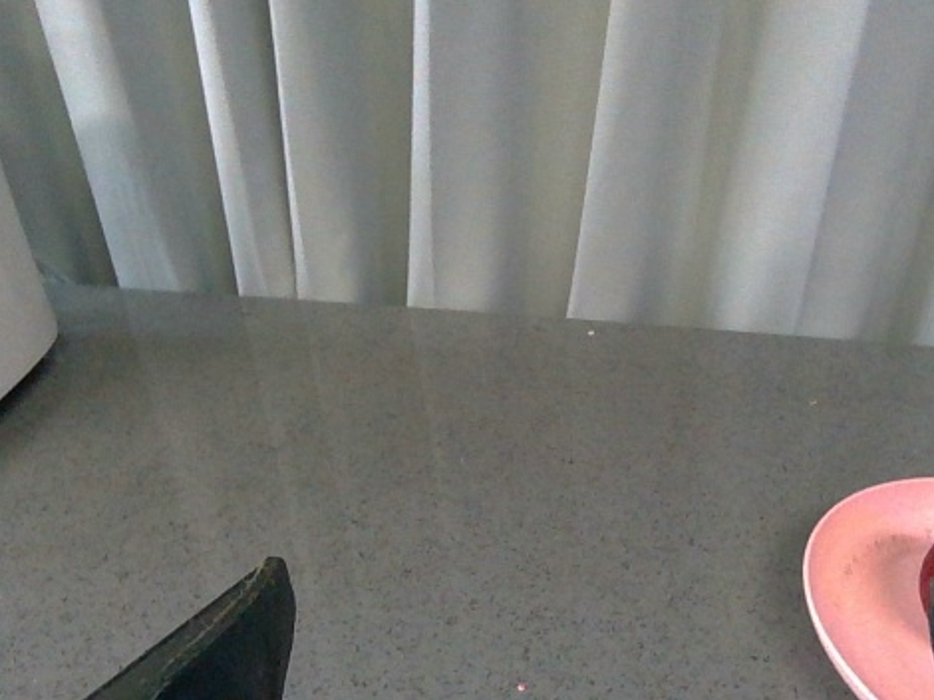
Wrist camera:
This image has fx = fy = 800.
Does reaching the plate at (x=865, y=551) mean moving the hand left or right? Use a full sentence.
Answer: The side of the gripper that the plate is on is the right.
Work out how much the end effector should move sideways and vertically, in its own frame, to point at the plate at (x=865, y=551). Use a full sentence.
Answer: The alignment correction needed for the plate at (x=865, y=551) in the gripper's own frame is 185 mm right and 222 mm down.
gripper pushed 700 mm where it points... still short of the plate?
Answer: No
